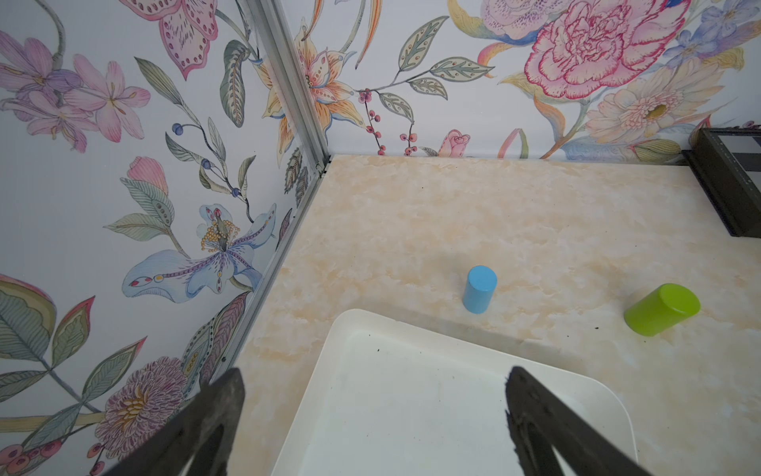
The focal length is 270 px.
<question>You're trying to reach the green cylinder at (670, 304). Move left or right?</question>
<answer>right</answer>
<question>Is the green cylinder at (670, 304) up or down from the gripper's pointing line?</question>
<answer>down</answer>
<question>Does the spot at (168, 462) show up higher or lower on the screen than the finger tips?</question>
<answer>lower</answer>
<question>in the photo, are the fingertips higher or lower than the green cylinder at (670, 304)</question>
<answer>lower</answer>
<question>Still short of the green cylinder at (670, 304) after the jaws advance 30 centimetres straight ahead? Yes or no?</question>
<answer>no</answer>
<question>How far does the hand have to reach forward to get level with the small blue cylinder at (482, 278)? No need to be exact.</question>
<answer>around 17 centimetres</answer>
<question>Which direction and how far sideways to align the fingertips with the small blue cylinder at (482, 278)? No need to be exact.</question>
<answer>11 centimetres to the right</answer>
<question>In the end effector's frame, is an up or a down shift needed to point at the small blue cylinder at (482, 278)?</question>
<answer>down</answer>
